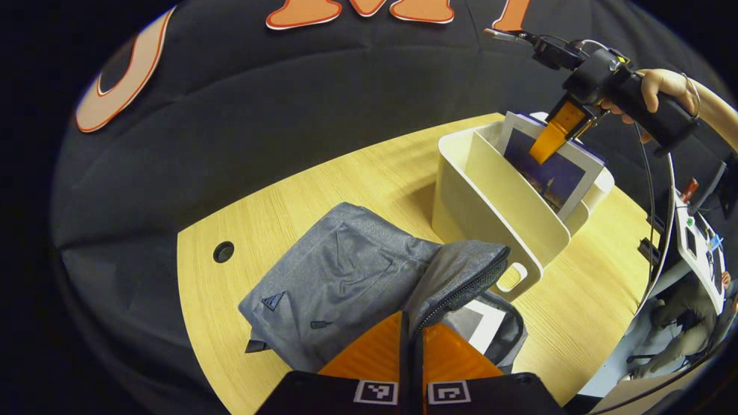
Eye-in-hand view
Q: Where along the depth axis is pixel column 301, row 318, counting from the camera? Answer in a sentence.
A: It's 32.4 cm away.
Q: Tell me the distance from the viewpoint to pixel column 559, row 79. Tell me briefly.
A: 65.2 cm or so.
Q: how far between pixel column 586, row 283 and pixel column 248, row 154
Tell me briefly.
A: roughly 77.8 cm
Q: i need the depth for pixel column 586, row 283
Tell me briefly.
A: Roughly 30.5 cm.
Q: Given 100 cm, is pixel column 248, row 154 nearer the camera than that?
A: yes
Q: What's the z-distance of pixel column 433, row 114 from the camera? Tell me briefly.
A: Maybe 65.1 cm.
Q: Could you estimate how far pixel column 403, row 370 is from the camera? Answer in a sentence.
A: It's roughly 7.6 cm from the lens.
